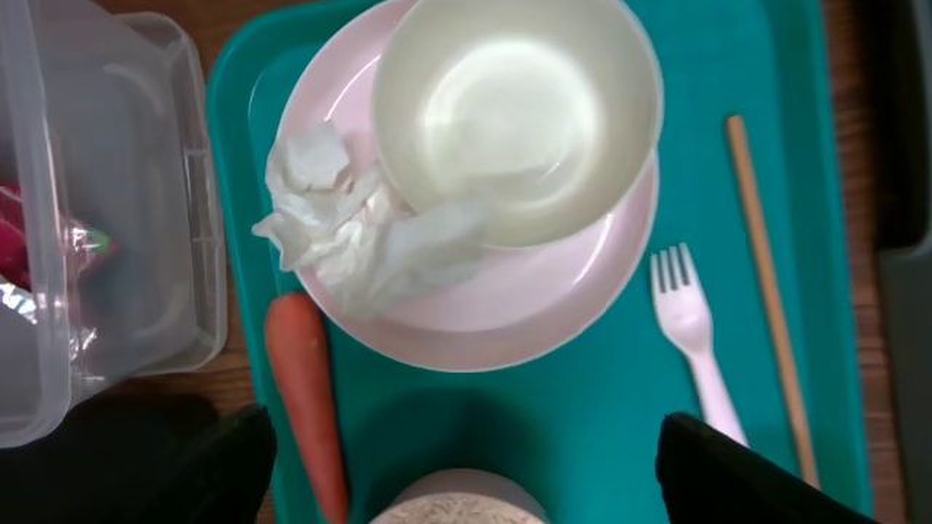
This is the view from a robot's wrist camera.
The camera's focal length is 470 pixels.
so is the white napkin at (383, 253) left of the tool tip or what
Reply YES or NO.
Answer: YES
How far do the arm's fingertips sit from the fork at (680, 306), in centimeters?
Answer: about 18 cm
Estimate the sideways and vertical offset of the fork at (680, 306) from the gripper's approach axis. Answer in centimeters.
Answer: right: 11 cm, down: 5 cm
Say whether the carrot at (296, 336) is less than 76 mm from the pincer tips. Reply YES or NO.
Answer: NO
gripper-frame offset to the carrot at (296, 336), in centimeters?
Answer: left: 8 cm, down: 6 cm, forward: 12 cm
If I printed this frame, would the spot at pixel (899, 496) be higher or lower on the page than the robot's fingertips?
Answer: lower
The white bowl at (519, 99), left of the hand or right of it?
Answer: right
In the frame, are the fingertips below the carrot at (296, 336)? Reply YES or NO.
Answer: YES
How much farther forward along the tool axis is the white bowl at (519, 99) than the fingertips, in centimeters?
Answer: about 18 cm
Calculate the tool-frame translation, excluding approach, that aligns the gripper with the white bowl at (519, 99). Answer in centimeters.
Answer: right: 3 cm, up: 4 cm
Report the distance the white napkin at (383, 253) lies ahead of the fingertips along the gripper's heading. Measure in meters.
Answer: about 0.10 m
